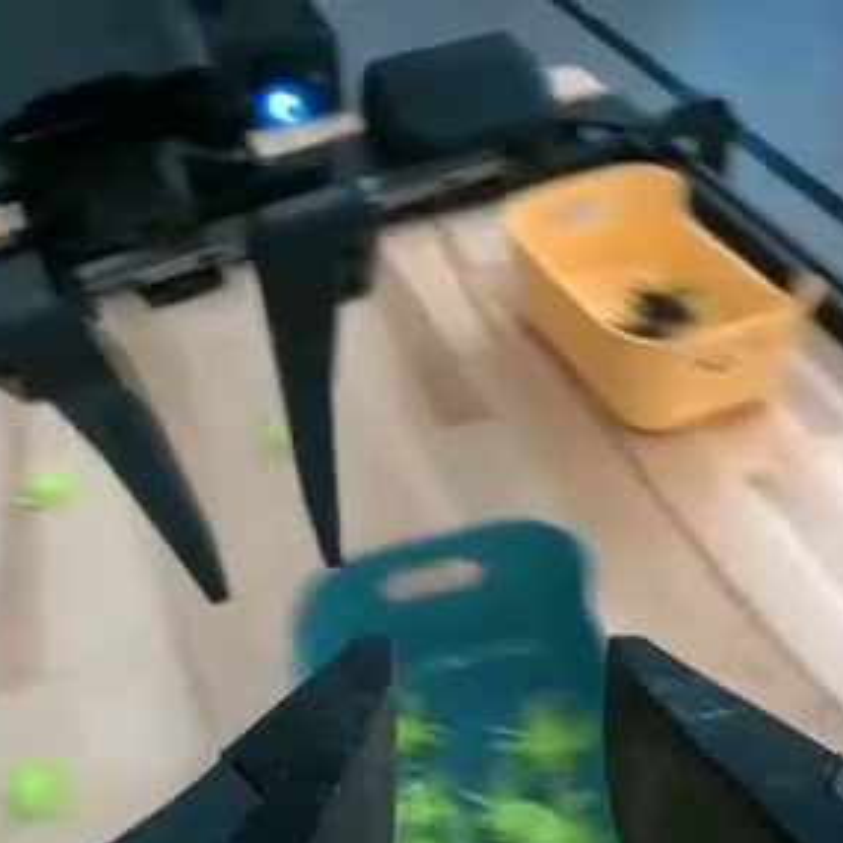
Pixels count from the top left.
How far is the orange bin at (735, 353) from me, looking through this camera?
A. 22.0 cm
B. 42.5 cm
B
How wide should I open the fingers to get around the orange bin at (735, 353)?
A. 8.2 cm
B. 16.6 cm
B
